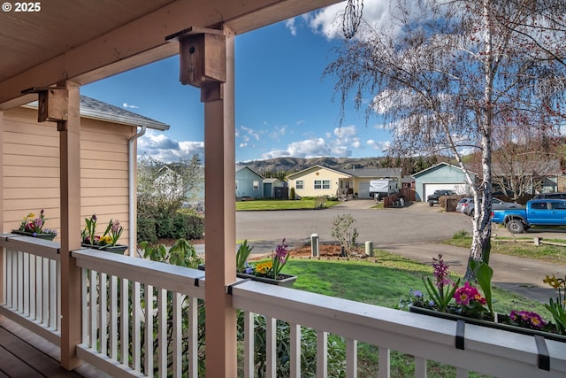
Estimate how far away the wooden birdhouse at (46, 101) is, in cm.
224.2
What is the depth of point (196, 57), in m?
1.430
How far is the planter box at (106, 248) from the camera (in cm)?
250.2
